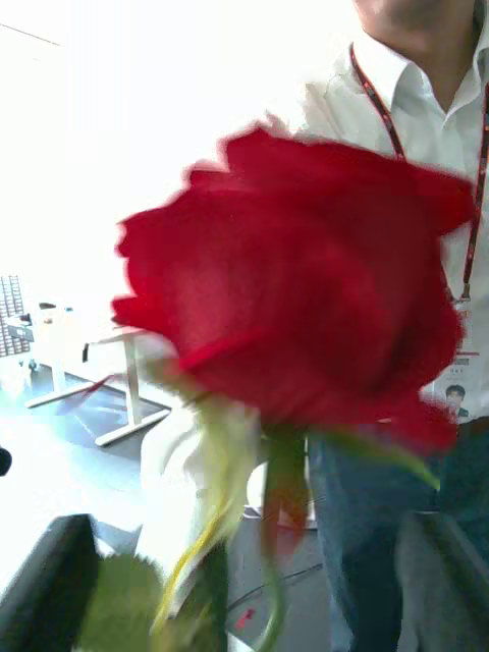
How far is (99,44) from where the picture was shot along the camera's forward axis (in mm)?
2733

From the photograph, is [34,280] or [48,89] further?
[34,280]

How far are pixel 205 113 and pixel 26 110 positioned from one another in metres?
2.162

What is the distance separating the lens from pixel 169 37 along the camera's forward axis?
2333 millimetres

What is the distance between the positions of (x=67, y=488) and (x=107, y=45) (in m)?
2.838

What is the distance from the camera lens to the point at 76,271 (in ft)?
11.369

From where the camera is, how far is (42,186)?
3.562m

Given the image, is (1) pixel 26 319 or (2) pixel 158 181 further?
(1) pixel 26 319

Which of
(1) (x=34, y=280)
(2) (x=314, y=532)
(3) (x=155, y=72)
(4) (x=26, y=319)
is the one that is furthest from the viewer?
(1) (x=34, y=280)

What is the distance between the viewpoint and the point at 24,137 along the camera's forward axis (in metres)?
3.580

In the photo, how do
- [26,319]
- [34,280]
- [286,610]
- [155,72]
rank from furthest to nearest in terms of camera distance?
1. [34,280]
2. [26,319]
3. [155,72]
4. [286,610]

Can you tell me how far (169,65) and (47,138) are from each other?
5.149ft

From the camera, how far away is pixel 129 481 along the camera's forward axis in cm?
219.3

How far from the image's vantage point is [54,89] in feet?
10.421

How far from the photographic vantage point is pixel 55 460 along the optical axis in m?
2.444

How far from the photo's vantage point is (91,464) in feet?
7.813

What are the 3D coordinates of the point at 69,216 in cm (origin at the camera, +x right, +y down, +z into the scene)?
(-143.9, -94.2, 337.9)

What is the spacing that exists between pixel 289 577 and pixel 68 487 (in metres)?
1.299

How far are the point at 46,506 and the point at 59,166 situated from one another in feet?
8.772

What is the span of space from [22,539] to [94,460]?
65.3 centimetres

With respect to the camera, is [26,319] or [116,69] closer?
[116,69]

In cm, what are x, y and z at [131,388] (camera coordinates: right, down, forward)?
(-72.8, 41.5, 271.0)

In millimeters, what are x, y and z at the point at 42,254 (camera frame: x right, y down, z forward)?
(-1872, -696, 3780)
